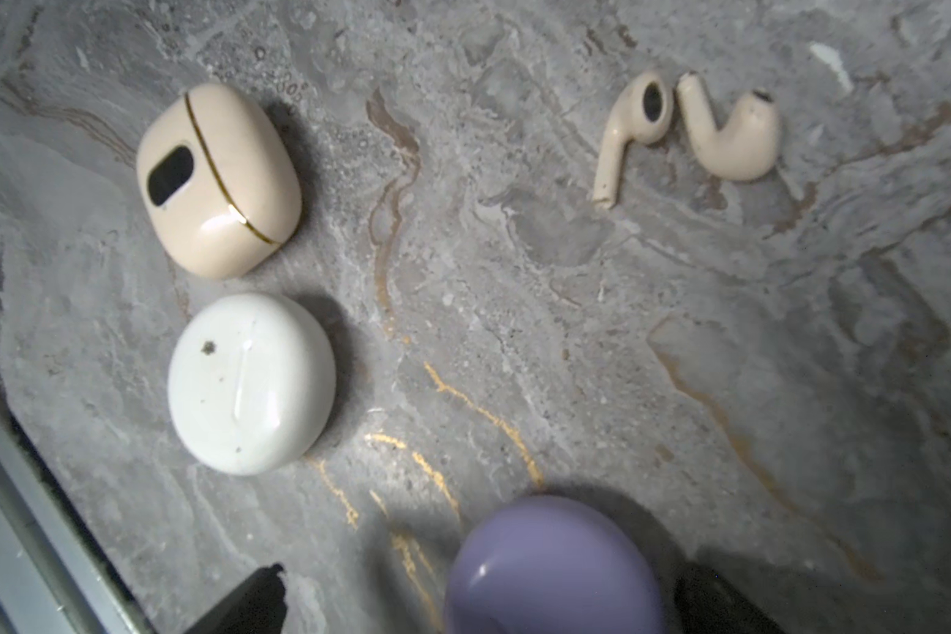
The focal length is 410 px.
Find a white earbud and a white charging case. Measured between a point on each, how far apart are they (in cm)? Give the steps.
White earbud: pixel (640, 115), depth ≈ 9.6 cm
White charging case: pixel (215, 174), depth ≈ 11.5 cm
Offset across the image ≈ 11.2 cm
Depth offset = 11.5 − 9.6 = 1.9 cm
Distance = √(offset across the image² + depth offset²) = √(11.2² + 1.9²) = 11.4 cm
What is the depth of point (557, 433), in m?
0.109
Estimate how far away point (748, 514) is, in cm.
9.7
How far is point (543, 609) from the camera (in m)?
0.086
